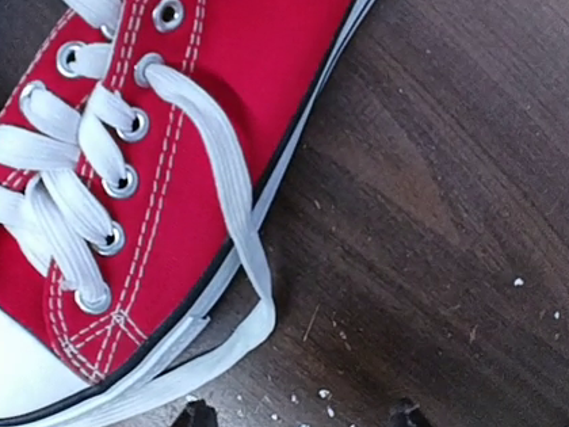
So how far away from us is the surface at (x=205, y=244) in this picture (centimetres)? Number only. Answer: 12.2
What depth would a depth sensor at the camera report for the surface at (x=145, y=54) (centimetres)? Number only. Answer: 10.9
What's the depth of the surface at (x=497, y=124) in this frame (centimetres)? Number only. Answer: 15.4
